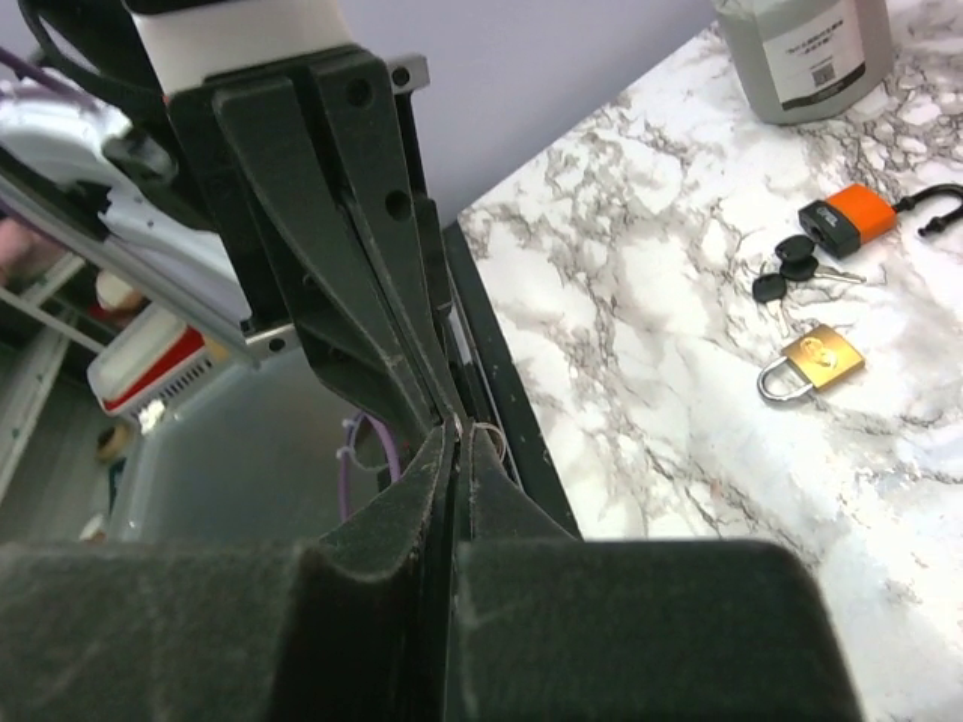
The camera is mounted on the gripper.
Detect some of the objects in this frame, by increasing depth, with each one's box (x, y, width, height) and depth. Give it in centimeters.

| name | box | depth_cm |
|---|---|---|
| brass padlock | [757, 325, 108, 78] | 35.9 |
| orange padlock | [799, 184, 164, 75] | 38.7 |
| black key | [775, 235, 41, 28] | 40.5 |
| black key | [751, 274, 36, 30] | 41.4 |
| grey plastic container | [713, 0, 181, 125] | 43.7 |
| grey plastic container | [108, 350, 270, 195] | 69.0 |

